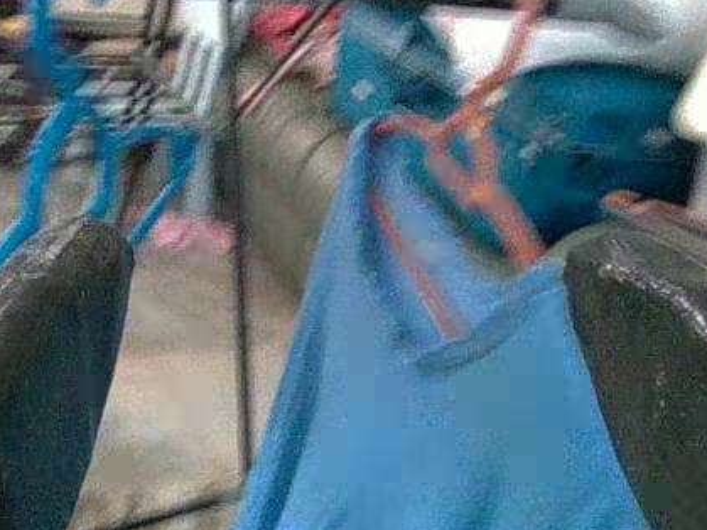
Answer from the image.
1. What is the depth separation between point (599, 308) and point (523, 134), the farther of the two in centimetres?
approx. 80.0cm
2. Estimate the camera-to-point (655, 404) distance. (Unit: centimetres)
approx. 8.4cm
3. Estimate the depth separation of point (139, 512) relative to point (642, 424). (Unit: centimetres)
approx. 87.7cm
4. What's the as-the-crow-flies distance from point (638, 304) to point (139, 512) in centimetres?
approx. 100.6cm
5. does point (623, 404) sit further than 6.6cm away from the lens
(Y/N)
Y
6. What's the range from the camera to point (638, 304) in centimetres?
approx. 8.5cm
